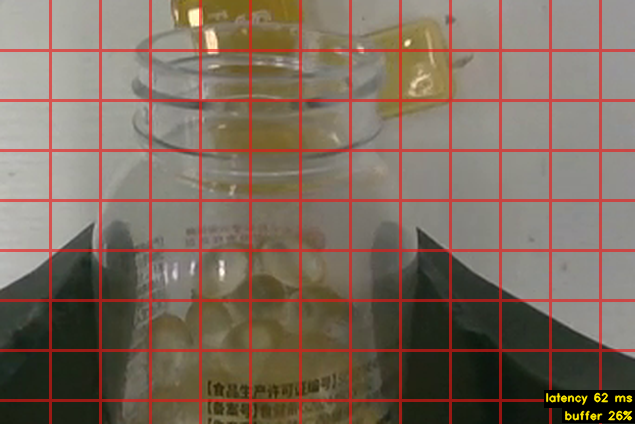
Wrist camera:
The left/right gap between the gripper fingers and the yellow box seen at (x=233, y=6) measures 0.8 cm left.
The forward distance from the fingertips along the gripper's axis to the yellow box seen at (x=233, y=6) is 10.3 cm.
